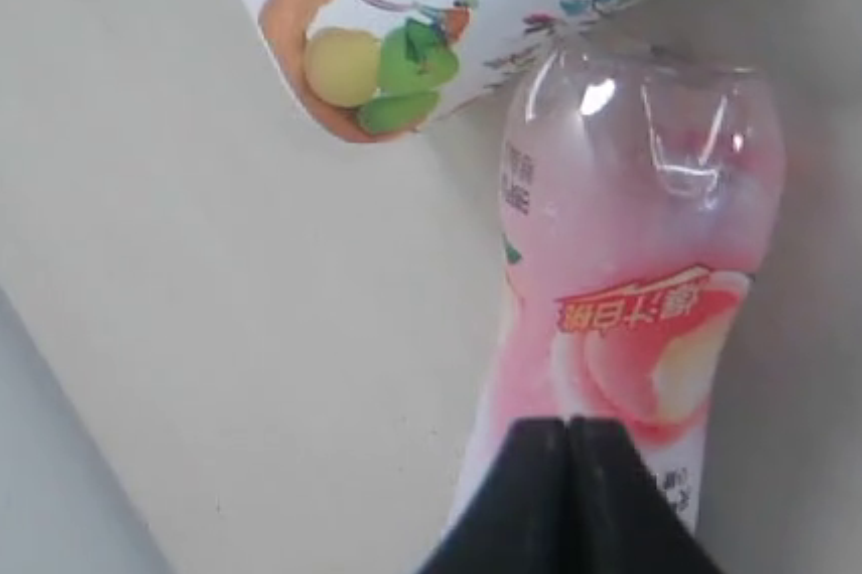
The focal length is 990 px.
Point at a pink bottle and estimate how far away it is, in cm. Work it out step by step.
Pixel: (643, 160)
Edges: (506, 277), (738, 308)
Apparent size = √((738 - 506)² + (308 - 277)²) = 234 px
Actual size ≈ 5.3 cm
Distance = focal length · actual size / apparent size = 990 · 5.3 / 234 = 22.4 cm
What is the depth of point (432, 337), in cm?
32.3
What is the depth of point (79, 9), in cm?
36.6
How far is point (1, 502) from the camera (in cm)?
39.6
